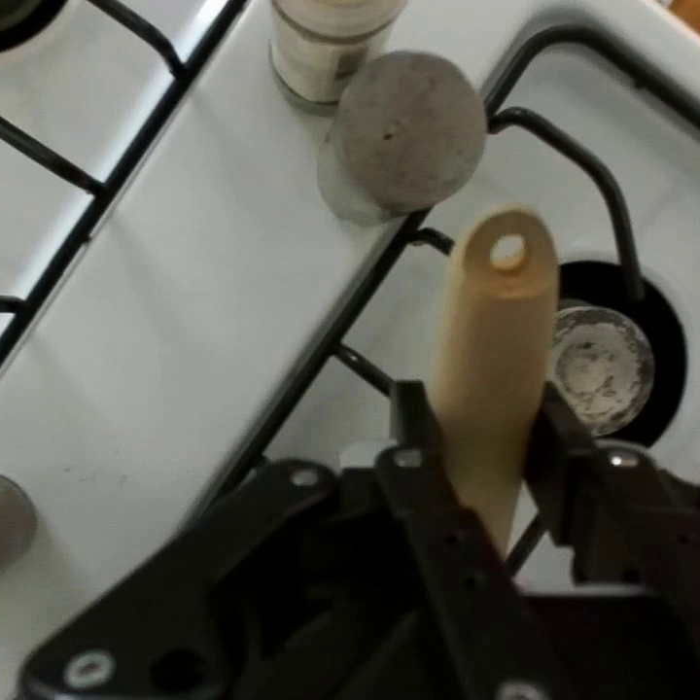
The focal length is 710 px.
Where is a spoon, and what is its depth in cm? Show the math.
Location: (499, 330)
Endpoints: (434, 369), (544, 387)
Size in pixels = √((544 − 434)² + (387 − 369)²) = 111 px
Real size ≈ 2.3 cm
Depth = focal length × real size ÷ size in pixels = 710 × 2.3 ÷ 111 = 14.7 cm
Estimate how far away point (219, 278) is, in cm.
29.2
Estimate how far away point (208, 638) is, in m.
0.090
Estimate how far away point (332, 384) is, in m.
0.308
